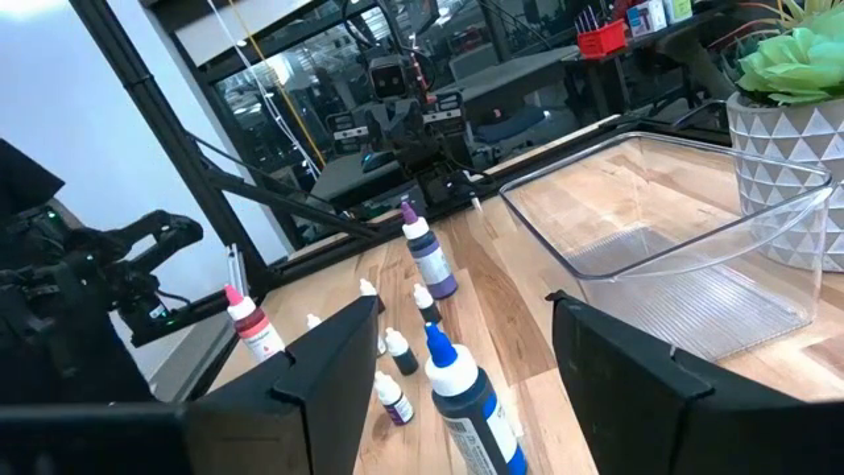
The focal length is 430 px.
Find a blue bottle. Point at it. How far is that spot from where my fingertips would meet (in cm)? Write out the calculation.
Where the fingertips would meet: pixel (470, 311), depth: about 10.9 cm
Blue bottle: pixel (467, 403), depth: about 23.4 cm
Forward = object depth - fingertip depth = 23.4 - 10.9 = 12.5 cm
Right of the fingertips: about 1.1 cm
Down from the fingertips: about 7.2 cm
Straight-line distance = sqrt(forward^2 + right^2 + down^2) = sqrt(12.5^2 + 1.1^2 + 7.2^2) = 14.5 cm
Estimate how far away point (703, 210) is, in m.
0.414
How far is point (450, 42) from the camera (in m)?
2.384
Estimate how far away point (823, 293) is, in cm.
28.2
